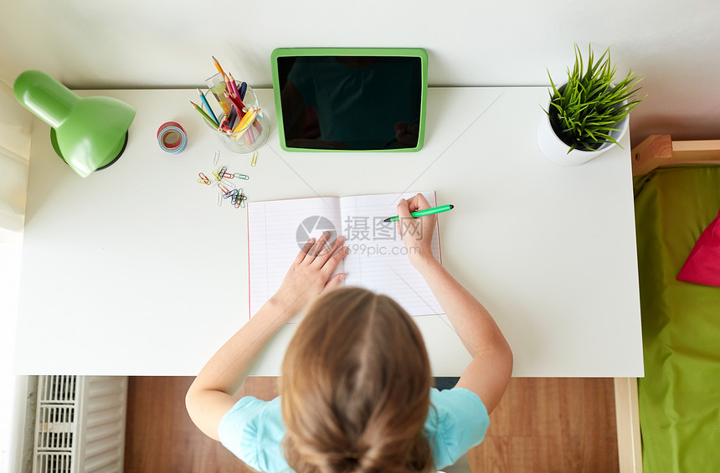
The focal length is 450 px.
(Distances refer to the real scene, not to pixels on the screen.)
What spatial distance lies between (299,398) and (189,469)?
108 centimetres

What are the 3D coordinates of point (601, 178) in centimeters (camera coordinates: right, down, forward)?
(46, -11, 84)

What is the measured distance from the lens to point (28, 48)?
2.63ft

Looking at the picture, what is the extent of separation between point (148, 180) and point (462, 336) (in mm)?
663

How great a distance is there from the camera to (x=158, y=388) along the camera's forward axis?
4.40 ft

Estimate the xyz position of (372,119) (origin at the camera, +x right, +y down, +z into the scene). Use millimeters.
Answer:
(24, -219, 831)

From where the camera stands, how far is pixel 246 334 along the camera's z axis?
2.61 ft

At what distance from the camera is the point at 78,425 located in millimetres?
1045

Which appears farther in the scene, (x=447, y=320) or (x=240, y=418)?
(x=447, y=320)

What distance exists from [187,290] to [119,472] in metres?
0.83

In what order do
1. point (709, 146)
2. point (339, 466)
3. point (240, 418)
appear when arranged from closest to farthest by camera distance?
point (339, 466), point (240, 418), point (709, 146)

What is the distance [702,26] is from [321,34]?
0.65 meters

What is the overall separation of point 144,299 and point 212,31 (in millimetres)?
500

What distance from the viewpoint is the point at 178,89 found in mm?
903

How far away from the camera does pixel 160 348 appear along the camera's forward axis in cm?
83

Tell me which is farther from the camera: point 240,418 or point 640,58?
point 640,58

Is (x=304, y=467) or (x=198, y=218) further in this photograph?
(x=198, y=218)

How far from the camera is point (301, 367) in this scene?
0.49 m

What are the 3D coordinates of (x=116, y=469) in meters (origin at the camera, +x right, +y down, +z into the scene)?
(-0.70, 0.67, 1.28)

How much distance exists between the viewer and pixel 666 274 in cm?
103

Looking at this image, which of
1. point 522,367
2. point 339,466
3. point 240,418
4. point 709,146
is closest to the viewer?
point 339,466

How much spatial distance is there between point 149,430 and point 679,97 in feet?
5.35

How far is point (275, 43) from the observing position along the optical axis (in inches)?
31.0
